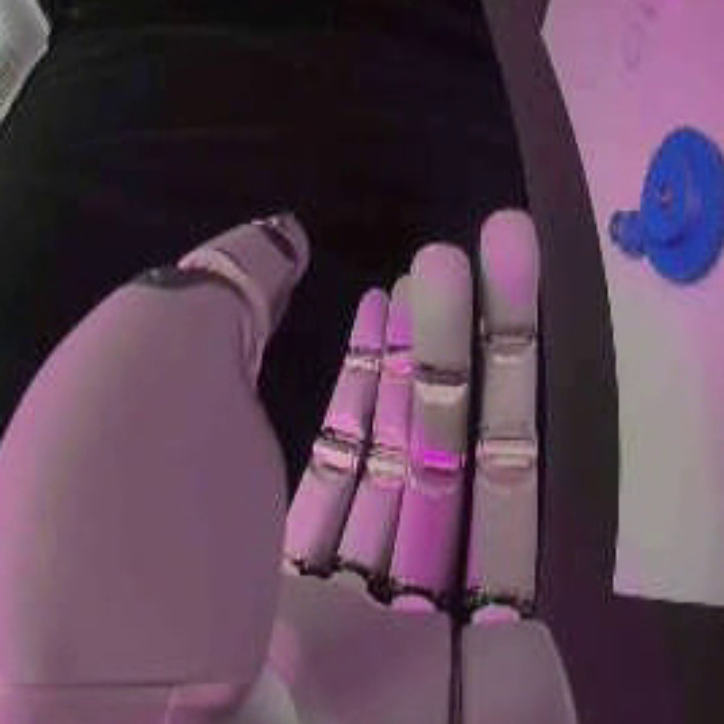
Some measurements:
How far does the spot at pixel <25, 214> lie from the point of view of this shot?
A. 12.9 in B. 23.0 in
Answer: B.
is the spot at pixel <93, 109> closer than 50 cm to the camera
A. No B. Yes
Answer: A.
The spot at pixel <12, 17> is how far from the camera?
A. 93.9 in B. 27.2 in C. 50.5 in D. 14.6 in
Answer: B.
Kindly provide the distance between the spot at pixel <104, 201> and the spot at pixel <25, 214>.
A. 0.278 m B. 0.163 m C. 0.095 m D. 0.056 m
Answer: A.
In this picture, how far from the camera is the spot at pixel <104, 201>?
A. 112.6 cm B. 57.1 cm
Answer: B.
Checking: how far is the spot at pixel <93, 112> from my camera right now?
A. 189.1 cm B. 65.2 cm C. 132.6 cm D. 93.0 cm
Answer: B.
